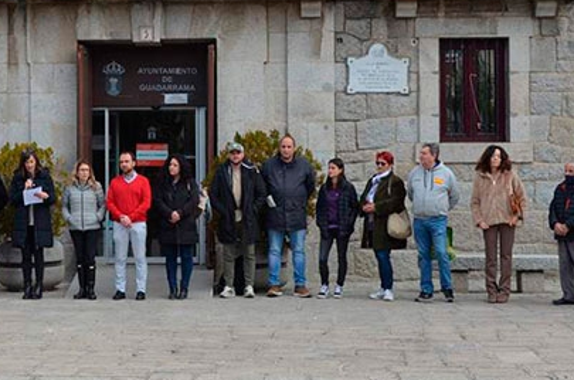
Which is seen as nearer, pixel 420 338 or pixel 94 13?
pixel 420 338

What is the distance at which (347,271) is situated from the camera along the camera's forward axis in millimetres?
16338

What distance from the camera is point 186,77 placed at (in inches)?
657

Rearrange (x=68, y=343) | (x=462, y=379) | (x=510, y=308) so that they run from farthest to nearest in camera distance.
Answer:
1. (x=510, y=308)
2. (x=68, y=343)
3. (x=462, y=379)

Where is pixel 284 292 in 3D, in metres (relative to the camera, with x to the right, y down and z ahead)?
(-0.04, 1.20, 14.92)

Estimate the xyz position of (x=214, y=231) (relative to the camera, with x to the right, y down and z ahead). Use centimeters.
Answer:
(-84, 49, 1482)

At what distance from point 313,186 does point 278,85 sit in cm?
241

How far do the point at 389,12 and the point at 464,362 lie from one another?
25.9 ft

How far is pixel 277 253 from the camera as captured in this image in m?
14.3

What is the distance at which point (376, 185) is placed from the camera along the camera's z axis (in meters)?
14.2

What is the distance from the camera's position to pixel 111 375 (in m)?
8.50

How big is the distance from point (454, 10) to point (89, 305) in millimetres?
6263

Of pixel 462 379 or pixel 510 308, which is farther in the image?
pixel 510 308

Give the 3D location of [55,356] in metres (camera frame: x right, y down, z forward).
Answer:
(-1.71, 1.23, 9.35)

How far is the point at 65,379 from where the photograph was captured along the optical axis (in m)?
8.27

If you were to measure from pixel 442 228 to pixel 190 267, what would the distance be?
9.18 feet

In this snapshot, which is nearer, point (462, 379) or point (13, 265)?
point (462, 379)

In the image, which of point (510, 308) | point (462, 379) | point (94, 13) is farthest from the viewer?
point (94, 13)

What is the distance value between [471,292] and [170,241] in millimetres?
3708

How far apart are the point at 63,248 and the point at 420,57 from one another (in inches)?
203

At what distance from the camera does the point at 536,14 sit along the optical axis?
16.4m

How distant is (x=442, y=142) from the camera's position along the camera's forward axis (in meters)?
16.5

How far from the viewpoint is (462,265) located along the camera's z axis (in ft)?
49.5
